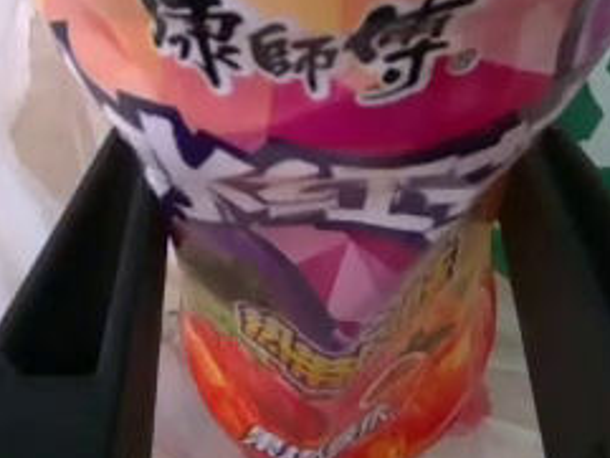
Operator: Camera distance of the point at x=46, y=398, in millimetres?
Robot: 78mm.
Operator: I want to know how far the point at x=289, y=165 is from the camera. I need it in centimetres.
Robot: 7.8cm.
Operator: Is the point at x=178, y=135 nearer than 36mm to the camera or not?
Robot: No.
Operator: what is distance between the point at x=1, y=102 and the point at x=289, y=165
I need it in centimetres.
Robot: 15.8cm.
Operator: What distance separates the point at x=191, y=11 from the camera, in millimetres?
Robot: 63mm.
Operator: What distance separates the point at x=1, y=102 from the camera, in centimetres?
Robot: 21.3cm.
